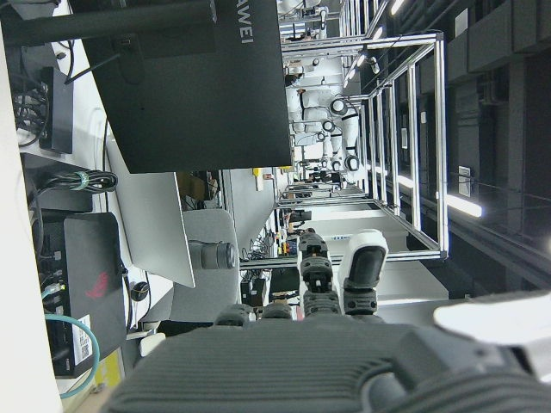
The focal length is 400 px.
Input: I'd like the distance from the camera to the spot at (117,309). Reply in plain English.
Output: Around 78.9cm.
Input: Which has more distance from the camera: the spot at (44,169) or the spot at (271,336)? Reply in plain English.
Output: It's the spot at (44,169).
Input: Which one is farther, camera-wise: the spot at (198,89) or the spot at (161,393)? Reply in plain English.
Output: The more distant is the spot at (198,89).
